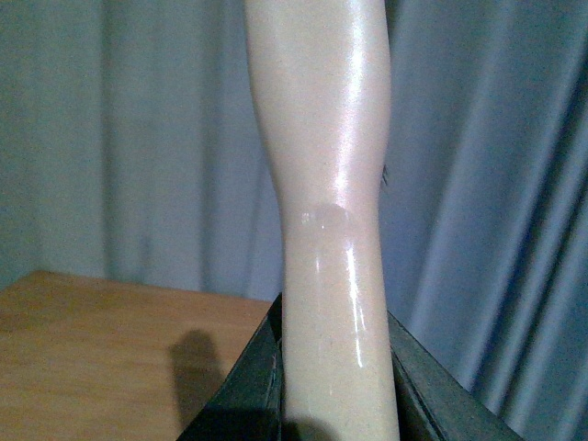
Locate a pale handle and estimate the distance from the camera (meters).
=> [322, 137], 0.084 m
